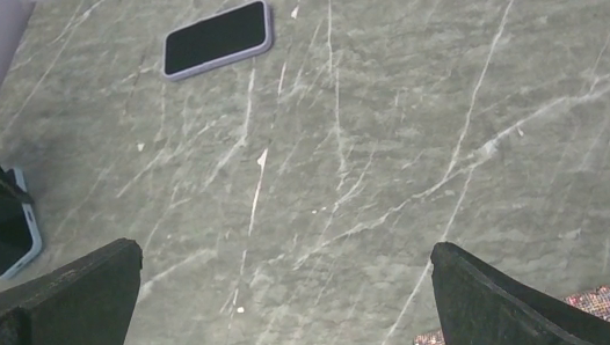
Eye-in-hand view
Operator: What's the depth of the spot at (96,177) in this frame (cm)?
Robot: I'd say 63.9 centimeters.
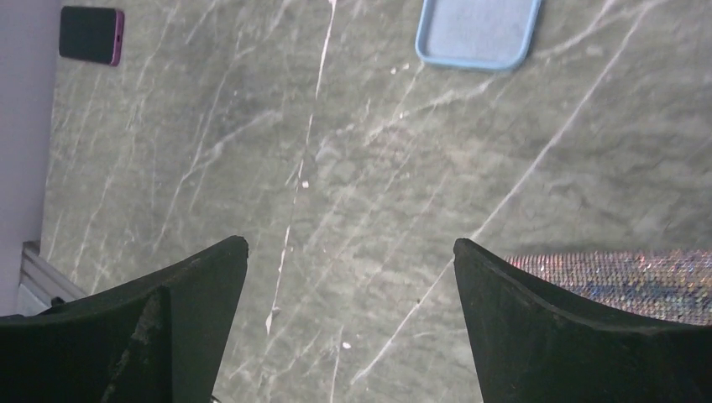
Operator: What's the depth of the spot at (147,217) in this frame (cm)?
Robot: I'd say 44.5 centimeters.
